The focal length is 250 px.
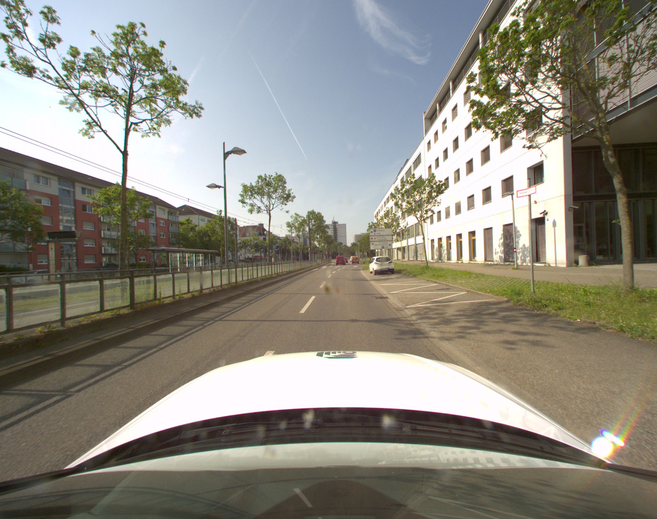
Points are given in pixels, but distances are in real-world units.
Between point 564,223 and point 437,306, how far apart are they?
12.7m

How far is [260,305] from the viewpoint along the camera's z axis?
26.2 feet

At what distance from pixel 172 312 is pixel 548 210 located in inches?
783

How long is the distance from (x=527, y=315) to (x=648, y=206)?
1978 cm

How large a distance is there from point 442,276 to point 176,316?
1267 cm

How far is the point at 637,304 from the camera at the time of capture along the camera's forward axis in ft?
16.4

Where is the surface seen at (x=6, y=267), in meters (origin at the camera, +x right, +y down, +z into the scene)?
(-36.77, 1.03, 27.70)

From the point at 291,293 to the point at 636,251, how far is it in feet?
68.6

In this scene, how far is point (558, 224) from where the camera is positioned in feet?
47.3

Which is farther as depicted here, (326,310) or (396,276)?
(396,276)

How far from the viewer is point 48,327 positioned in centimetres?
426

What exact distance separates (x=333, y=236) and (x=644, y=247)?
47934mm

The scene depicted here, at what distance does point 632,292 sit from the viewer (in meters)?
5.32

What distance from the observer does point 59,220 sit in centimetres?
3490

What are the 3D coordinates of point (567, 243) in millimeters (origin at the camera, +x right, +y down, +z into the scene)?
(13335, -824, 13954)

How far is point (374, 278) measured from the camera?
55.7ft

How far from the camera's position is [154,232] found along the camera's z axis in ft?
174

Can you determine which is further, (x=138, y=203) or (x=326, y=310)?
(x=138, y=203)

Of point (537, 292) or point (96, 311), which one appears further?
point (537, 292)

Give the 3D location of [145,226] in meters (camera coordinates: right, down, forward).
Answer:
(-38.27, -6.35, 50.02)

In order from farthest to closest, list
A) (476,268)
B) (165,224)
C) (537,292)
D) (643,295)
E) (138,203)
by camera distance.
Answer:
(165,224) > (138,203) > (476,268) > (537,292) > (643,295)

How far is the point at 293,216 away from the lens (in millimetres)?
32486

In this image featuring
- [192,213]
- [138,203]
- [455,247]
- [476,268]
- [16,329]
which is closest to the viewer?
[16,329]
